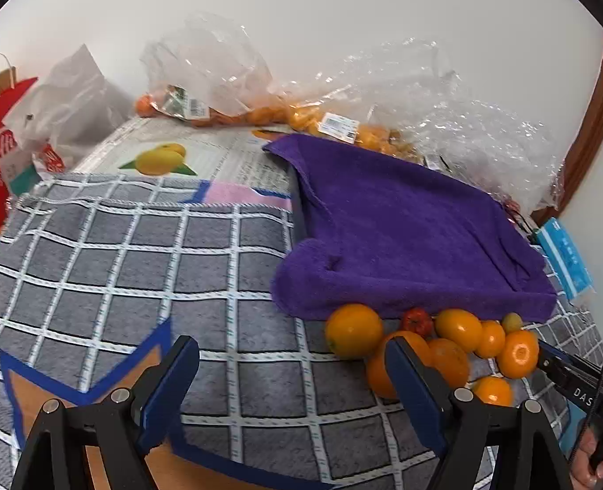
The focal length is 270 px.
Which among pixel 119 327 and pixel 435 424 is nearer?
pixel 435 424

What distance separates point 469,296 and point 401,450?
0.123 metres

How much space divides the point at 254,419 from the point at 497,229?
0.399 m

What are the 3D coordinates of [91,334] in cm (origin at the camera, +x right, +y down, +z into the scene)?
(-12.5, 5.0, 11.8)

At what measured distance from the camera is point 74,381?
0.094m

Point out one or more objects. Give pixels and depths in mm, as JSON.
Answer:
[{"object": "checked cloth", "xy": [121, 269], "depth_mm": 156}]

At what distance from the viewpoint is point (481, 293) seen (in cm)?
17.9

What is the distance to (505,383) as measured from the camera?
0.136 meters

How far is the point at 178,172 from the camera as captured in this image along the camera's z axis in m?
0.250

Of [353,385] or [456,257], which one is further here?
[456,257]

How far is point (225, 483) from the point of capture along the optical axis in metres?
0.084

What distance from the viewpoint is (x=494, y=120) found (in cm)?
30.9

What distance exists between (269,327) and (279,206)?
120mm

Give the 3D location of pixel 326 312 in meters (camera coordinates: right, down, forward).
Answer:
(0.016, 0.042, 0.165)

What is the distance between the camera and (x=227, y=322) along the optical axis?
5.97 inches

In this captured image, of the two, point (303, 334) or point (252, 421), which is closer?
point (252, 421)

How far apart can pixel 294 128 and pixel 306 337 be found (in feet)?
1.110

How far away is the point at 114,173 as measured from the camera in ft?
0.732
